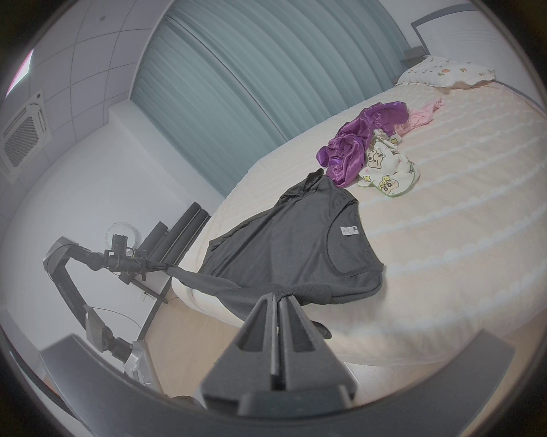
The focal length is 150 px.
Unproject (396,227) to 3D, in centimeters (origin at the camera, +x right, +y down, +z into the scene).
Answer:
(20.4, 1.5, 20.0)

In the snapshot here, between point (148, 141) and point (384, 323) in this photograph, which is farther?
point (148, 141)

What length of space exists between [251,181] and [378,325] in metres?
1.061

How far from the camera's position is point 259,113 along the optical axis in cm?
149.5

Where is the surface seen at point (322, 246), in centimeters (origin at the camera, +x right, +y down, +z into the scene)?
(9.6, 5.4, 27.2)

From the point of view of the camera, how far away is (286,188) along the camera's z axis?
575mm

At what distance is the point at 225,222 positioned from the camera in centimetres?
75.8

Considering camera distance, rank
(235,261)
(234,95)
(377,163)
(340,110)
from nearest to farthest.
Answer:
1. (377,163)
2. (235,261)
3. (340,110)
4. (234,95)

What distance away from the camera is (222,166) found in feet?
7.247

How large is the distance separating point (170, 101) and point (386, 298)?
9.072ft

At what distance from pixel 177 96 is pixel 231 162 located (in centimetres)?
128.3

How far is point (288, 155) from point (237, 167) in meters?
1.428

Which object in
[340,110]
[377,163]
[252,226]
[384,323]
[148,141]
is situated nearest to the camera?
[384,323]

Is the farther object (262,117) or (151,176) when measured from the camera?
(151,176)

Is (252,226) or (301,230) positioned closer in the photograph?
(301,230)

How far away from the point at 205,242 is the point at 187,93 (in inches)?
80.03

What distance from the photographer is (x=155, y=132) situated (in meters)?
1.855

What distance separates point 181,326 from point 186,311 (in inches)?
6.37

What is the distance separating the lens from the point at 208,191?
249.3 centimetres

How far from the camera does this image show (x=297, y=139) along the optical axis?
1150 millimetres

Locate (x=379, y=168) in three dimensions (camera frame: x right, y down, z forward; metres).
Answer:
(0.236, -0.110, 0.272)

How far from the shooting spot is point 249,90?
1.316 meters

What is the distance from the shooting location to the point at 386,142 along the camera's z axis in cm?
27.5
